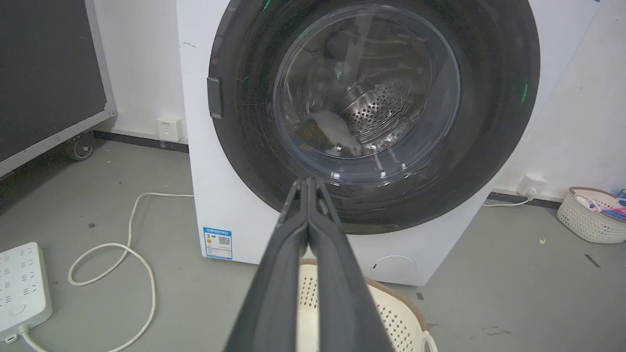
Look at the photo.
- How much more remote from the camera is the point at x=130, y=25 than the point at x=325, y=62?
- 45.1 centimeters
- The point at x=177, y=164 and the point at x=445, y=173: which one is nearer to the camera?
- the point at x=445, y=173
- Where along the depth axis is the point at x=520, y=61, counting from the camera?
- 30.7 centimeters
